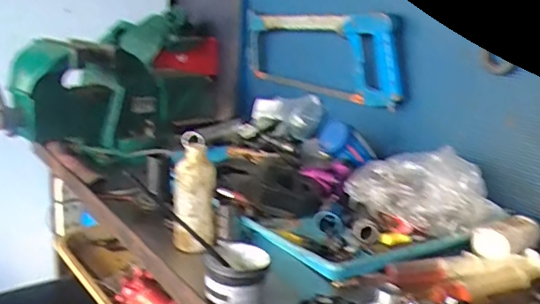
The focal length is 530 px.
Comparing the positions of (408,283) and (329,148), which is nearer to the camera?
(408,283)

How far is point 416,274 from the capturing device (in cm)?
54.3

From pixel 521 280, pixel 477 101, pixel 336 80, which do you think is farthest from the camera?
pixel 336 80

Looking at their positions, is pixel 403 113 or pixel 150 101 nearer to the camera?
pixel 403 113

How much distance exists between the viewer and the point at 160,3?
185.8 centimetres

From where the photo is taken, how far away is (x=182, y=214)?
0.577 metres

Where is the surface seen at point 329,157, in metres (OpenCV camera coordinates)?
(0.086, 0.008, 0.771)

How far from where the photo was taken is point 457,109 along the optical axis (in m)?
0.719

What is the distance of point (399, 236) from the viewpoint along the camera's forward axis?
610mm

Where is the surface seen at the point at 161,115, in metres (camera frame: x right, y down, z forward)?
(-0.193, -0.065, 0.947)

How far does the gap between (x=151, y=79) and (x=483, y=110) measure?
53.5 cm

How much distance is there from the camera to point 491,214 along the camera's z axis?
2.019 ft

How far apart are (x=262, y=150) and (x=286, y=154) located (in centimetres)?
3.9

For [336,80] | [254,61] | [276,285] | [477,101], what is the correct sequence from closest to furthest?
[276,285]
[477,101]
[336,80]
[254,61]

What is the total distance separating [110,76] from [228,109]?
448 millimetres

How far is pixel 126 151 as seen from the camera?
90.2 cm

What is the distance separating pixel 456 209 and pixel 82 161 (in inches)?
23.02

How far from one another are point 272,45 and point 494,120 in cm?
50.4

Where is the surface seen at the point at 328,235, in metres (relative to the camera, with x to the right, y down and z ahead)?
(0.071, 0.101, 0.645)

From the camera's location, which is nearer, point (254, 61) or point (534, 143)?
point (534, 143)

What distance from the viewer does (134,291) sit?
639 mm

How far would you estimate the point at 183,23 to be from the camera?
1259 mm

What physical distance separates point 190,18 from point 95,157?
0.534 m
